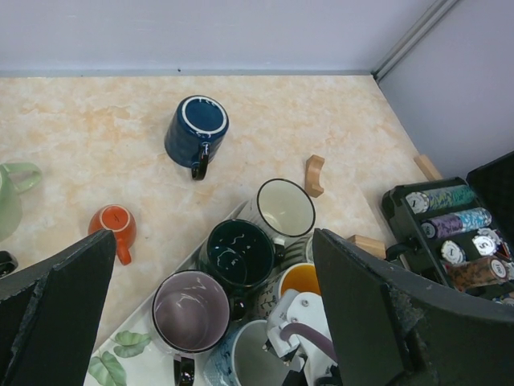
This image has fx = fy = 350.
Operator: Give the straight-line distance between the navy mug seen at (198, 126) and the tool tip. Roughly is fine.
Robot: About 38 cm
